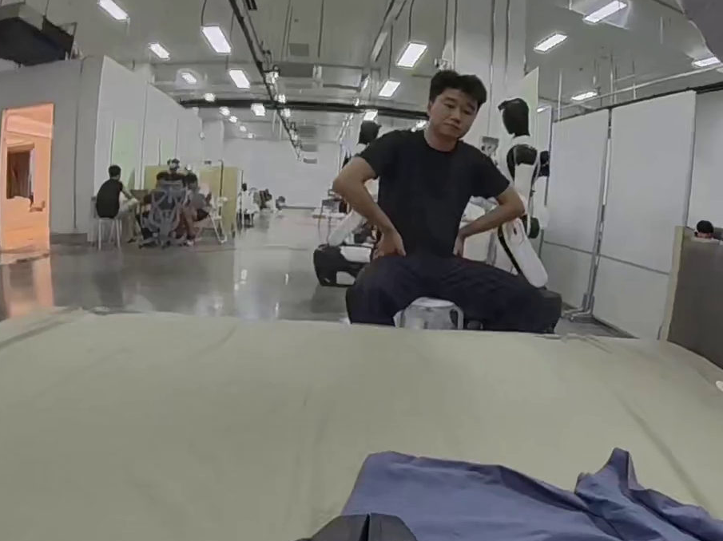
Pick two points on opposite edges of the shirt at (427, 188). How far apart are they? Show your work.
Physical span ≈ 42.7 cm
Edges: (371, 143), (461, 216)
Span in pixels = √((461 − 371)² + (216 − 143)²) = 116 px
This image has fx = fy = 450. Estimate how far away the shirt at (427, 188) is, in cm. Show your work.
Depth = focal length × physical span / span in pixels = 450 × 42.7 / 116 = 165.6 cm
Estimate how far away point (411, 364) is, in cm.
94.2
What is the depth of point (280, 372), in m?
0.842
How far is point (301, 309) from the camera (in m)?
3.480
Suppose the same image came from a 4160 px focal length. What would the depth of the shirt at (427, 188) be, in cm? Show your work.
Depth = focal length × physical span / span in pixels = 4160 × 42.7 / 116 = 1531.3 cm
